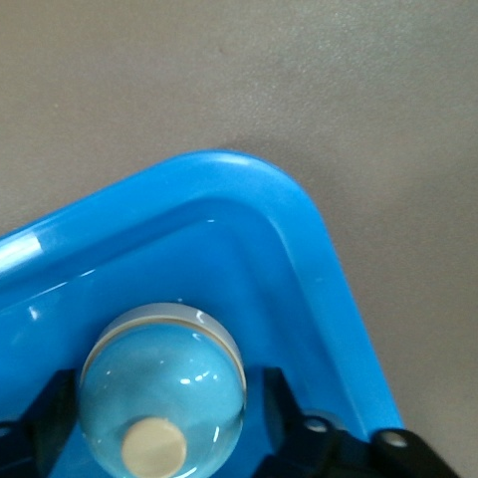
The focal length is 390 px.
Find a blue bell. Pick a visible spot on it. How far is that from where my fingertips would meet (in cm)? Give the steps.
Where the fingertips would meet: at (169, 380), depth ~ 16.4 cm
Blue bell: at (162, 388), depth ~ 11.5 cm
Ahead = object depth - fingertip depth = 11.5 - 16.4 = -4.9 cm
Right of the fingertips ~ 0.1 cm
Down from the fingertips ~ -1.5 cm
Distance = sqrt(ahead**2 + right**2 + down**2) = sqrt((-4.9)**2 + 0.1**2 + (-1.5)**2) = 5.1 cm
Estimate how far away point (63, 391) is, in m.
0.137
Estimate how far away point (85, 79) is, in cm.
14.1
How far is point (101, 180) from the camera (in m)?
0.147
